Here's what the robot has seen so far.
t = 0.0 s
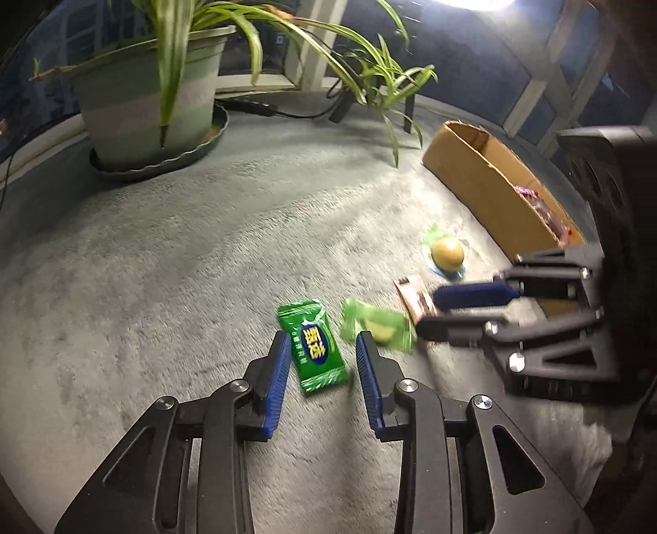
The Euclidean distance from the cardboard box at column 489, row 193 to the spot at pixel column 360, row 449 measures 25 cm.
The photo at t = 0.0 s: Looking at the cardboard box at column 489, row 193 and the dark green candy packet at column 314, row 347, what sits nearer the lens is the dark green candy packet.
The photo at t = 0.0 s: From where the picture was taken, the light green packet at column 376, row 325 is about 14 cm away.
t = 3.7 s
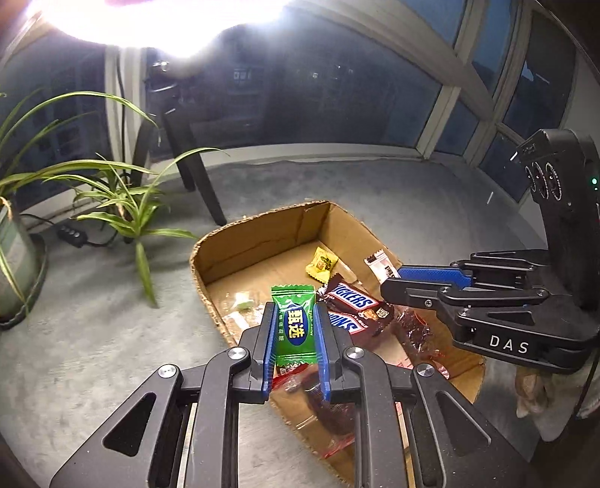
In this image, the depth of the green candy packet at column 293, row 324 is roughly 12 cm.
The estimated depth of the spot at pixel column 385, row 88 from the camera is 45 cm.
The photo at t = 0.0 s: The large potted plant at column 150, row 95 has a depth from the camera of 11 cm.
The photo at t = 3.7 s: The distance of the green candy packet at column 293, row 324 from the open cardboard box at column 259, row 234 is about 13 cm.
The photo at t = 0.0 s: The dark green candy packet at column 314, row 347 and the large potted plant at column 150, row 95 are 20 cm apart.
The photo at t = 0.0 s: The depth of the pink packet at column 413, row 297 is 16 cm.
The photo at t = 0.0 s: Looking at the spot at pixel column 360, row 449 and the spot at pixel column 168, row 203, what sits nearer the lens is the spot at pixel column 360, row 449.
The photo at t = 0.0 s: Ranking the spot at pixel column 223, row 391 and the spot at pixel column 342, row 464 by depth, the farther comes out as the spot at pixel column 342, row 464.
